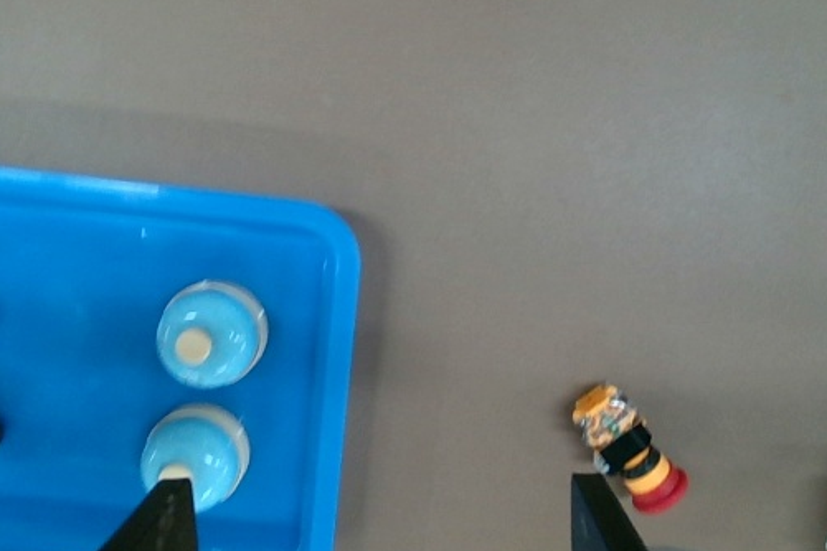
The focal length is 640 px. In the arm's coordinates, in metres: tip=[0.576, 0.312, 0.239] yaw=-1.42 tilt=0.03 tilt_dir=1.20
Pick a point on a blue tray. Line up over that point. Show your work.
Blue tray: pixel (66, 264)
Going straight down, the gripper lands at: (415, 312)
Gap right in the image ≈ -0.218 m
Gap up in the image ≈ 0.033 m
Image right, in the arm's axes = (cos(yaw), sin(yaw)) = (cos(-1.42), sin(-1.42)) = (0.150, -0.989)
Image up, in the arm's axes = (-sin(yaw), cos(yaw)) = (0.989, 0.150)
Move = gap right × image right + gap up × image up = -0.218 × (0.150, -0.989) + 0.033 × (0.989, 0.150) = (0.000, 0.221) m
Goal = tip + move = (0.576, 0.312) + (0.000, 0.221) = (0.576, 0.533) m
Distance to move = √(0.000² + 0.221²) = 0.221 m
Lined up already (within 0.02 m)? 0.221 ≥ 0.02, so no
